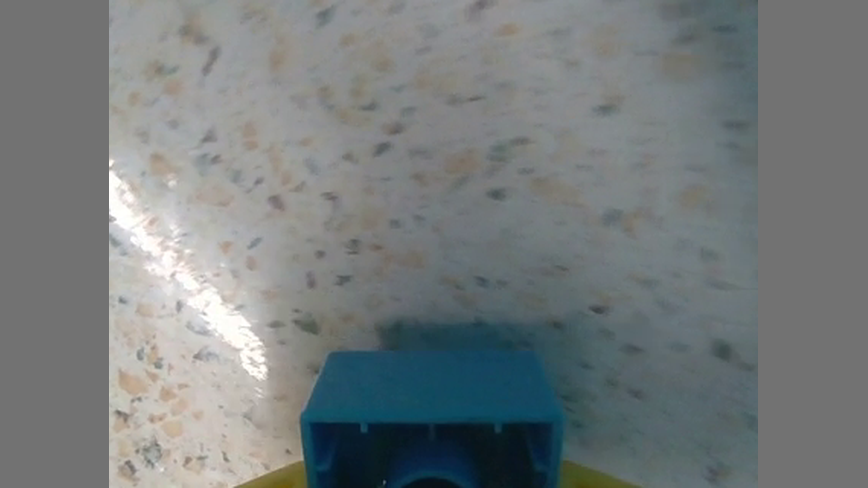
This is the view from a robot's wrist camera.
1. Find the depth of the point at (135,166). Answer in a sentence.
It's about 92 mm away.
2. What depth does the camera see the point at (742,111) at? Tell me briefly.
92 mm, roughly.
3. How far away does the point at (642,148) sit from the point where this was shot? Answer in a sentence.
It's roughly 93 mm from the lens.
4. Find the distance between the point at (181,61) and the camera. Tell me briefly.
89 mm or so.
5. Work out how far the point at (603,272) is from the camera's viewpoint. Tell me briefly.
Somewhere near 97 mm.
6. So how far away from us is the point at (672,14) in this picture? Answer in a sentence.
I'd say 89 mm.
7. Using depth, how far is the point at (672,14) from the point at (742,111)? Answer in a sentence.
It comes to 18 mm.
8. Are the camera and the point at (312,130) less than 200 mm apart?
Yes.
